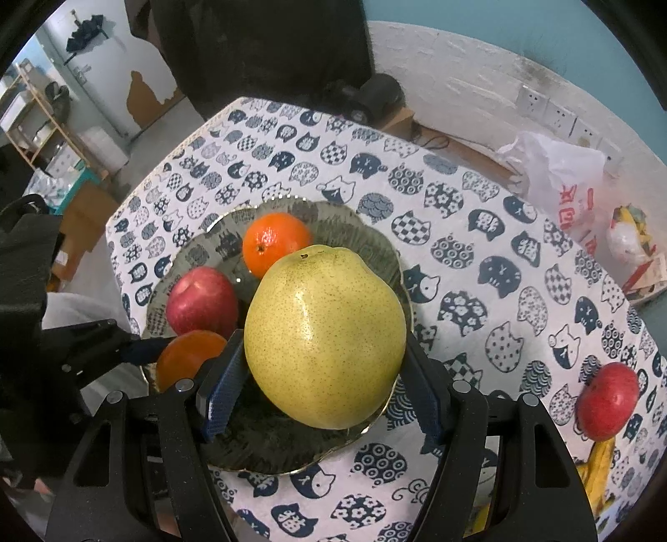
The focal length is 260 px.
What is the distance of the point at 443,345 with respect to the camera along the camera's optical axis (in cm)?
17.4

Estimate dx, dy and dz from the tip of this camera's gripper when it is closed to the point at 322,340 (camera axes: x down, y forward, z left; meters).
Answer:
(-0.014, -0.050, 0.001)

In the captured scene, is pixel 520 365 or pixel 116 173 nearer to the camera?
pixel 520 365

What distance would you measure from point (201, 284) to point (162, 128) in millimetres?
2133

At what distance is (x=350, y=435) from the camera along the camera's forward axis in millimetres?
155

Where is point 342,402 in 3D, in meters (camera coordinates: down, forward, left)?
(0.046, 0.081, -0.007)

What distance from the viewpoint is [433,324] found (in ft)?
0.613

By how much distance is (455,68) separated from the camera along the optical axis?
1.594 ft

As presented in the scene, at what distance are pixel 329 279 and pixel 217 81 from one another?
0.715m

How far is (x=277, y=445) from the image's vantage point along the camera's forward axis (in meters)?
0.176

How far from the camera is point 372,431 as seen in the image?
0.159 meters

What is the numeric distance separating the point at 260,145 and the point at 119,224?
1.005 ft

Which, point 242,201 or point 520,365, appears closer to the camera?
point 520,365

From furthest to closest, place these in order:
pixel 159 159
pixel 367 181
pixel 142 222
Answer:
pixel 159 159 → pixel 142 222 → pixel 367 181

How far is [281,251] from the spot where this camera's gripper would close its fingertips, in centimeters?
10.9

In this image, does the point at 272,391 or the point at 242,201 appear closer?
the point at 272,391

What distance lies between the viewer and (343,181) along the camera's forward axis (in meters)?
0.293

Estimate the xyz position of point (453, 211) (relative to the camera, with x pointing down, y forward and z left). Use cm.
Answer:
(-5.8, 22.8, -13.1)

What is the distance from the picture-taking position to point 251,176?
349mm

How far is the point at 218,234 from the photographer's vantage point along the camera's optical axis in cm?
28.6

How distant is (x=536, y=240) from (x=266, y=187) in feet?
1.079

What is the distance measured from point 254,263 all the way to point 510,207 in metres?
0.257

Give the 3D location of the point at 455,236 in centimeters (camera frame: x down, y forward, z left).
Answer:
(-3.2, 22.1, -12.7)

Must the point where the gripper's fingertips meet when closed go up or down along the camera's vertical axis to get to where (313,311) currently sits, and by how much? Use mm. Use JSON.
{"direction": "up", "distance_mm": 23}

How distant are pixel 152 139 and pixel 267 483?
87.16 inches

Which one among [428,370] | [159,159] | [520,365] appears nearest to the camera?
[428,370]

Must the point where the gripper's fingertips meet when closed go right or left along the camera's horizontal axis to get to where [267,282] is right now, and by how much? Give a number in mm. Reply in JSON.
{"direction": "left", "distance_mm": 22}
